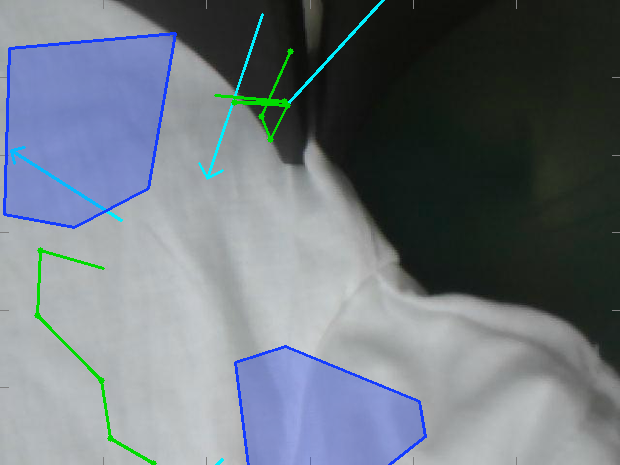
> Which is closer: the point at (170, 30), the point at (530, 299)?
the point at (170, 30)
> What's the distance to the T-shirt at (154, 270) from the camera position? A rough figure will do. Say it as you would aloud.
twelve centimetres
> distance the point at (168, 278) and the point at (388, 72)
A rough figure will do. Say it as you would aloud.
seven centimetres
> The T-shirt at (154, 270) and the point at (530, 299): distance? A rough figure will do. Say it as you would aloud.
nine centimetres
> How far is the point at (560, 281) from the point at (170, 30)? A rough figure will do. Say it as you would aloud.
nine centimetres
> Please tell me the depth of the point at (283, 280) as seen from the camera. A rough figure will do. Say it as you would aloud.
eleven centimetres
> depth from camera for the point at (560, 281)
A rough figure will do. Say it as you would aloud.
ten centimetres
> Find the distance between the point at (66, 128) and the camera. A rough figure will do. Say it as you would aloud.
twelve centimetres
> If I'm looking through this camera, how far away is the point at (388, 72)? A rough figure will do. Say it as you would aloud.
eight centimetres
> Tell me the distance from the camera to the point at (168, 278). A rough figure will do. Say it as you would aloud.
twelve centimetres
